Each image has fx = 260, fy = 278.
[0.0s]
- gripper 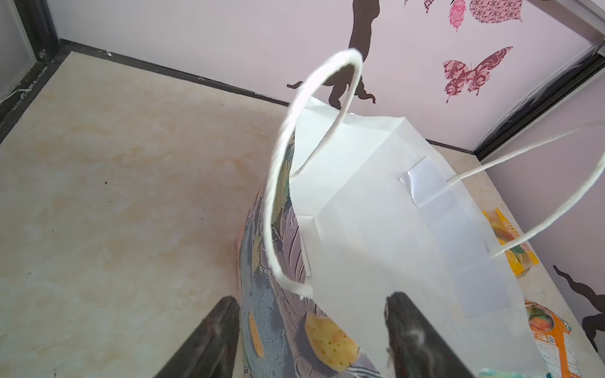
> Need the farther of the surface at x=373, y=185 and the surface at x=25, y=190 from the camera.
The surface at x=25, y=190.
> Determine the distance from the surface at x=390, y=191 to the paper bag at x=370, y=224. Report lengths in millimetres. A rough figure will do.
47mm.
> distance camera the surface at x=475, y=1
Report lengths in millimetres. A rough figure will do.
511mm.
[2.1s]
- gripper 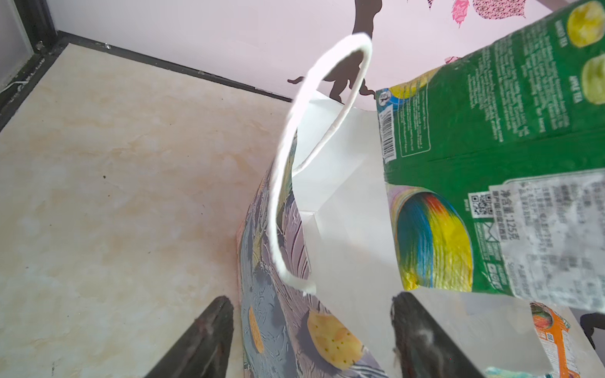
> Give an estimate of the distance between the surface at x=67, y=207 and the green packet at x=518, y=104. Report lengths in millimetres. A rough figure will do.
457mm.
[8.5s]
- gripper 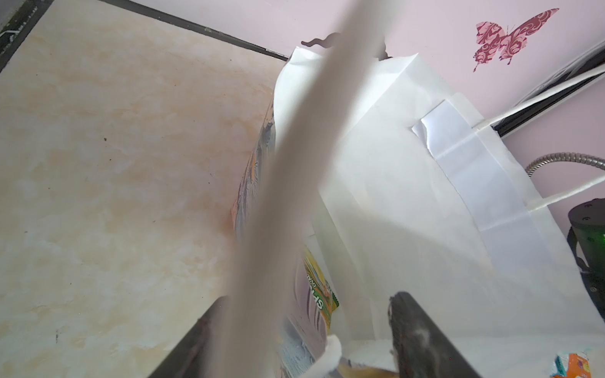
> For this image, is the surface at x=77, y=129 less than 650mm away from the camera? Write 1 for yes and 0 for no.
1
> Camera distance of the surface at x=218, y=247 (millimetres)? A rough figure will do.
344mm.
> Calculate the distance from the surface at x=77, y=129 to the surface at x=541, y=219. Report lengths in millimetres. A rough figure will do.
489mm.
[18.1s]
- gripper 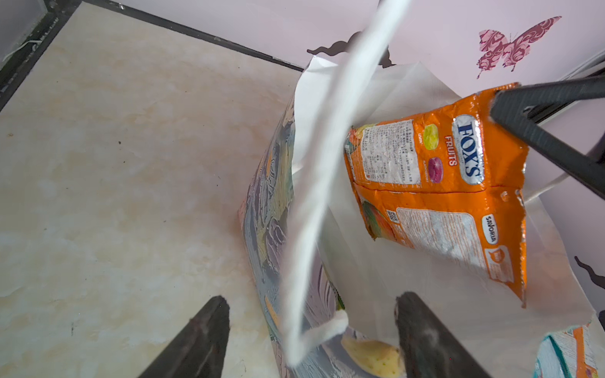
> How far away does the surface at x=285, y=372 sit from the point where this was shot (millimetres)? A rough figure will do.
302mm.
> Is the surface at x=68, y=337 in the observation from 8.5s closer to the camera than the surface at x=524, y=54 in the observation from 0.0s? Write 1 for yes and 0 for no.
1
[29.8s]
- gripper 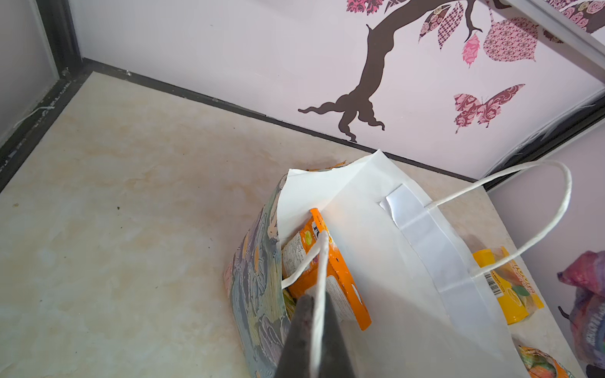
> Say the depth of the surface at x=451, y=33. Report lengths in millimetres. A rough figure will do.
506mm.
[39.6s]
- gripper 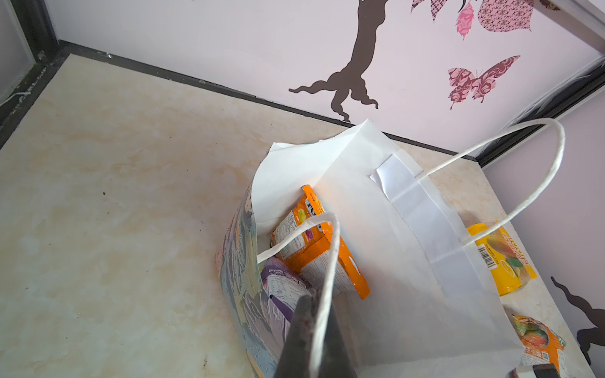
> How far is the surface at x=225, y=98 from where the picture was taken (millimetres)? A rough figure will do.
549mm.
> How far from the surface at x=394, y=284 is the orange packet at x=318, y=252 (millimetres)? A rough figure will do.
93mm.
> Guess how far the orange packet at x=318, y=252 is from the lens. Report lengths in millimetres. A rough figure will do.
329mm.
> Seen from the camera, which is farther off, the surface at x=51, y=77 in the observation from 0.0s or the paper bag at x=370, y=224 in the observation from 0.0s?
The surface at x=51, y=77 in the observation from 0.0s.
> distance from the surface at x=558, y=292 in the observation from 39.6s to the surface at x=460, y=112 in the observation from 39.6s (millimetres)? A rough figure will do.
522mm.
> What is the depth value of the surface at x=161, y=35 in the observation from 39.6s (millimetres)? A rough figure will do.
484mm.
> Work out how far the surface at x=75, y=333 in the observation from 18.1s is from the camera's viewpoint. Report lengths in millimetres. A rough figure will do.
271mm.
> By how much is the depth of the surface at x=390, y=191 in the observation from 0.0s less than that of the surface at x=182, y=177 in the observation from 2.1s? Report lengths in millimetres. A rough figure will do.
144mm.
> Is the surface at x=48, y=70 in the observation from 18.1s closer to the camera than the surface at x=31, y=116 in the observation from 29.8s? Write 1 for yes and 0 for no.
1
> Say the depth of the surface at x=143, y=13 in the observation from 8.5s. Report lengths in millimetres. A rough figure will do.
456mm.
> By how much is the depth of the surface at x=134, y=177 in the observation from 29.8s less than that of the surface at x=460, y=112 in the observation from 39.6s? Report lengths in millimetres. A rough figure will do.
317mm.
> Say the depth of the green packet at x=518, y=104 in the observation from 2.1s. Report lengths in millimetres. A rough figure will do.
112mm.
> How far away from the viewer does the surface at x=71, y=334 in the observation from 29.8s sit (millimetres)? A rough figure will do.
310mm.
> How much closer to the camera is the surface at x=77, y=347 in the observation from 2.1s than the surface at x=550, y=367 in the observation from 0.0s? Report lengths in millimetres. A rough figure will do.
182mm.
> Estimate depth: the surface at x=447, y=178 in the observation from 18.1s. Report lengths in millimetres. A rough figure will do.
166mm.
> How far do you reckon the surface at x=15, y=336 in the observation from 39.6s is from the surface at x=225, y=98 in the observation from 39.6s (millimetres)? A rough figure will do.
435mm.
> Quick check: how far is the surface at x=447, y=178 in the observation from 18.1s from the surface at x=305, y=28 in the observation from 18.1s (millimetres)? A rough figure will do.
490mm.
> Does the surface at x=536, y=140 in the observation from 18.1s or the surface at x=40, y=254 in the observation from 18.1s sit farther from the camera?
The surface at x=40, y=254 in the observation from 18.1s.
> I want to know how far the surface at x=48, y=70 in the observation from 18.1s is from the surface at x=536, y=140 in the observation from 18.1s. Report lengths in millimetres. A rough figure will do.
550mm.
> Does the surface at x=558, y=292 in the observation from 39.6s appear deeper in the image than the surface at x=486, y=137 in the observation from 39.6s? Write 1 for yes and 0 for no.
0
